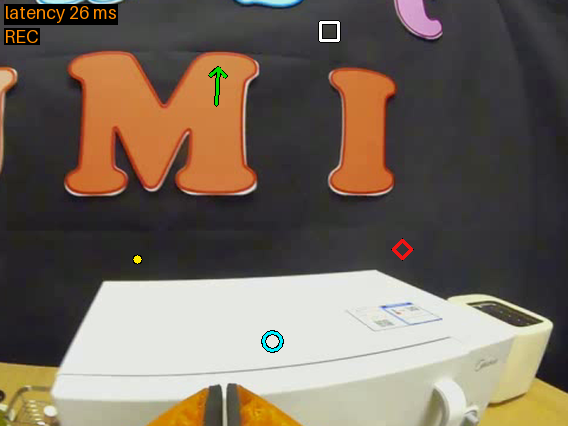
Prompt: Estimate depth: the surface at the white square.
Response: About 28.4 inches.

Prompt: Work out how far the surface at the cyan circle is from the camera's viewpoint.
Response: About 11.6 inches.

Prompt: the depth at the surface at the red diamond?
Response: About 32.0 inches.

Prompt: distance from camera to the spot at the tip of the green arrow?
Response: About 25.6 inches.

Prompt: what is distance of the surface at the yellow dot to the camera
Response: About 25.7 inches.

